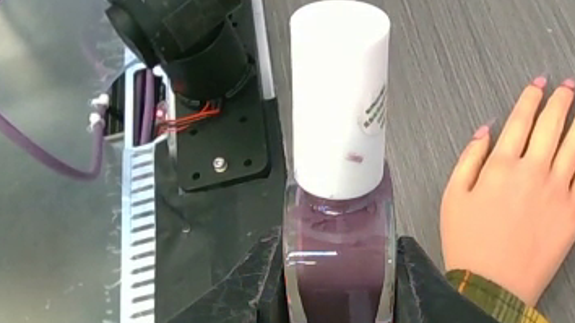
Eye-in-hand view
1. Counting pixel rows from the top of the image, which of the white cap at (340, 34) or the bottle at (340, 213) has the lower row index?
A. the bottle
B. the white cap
B.
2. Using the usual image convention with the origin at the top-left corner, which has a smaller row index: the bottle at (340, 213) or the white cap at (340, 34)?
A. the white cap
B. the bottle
A.
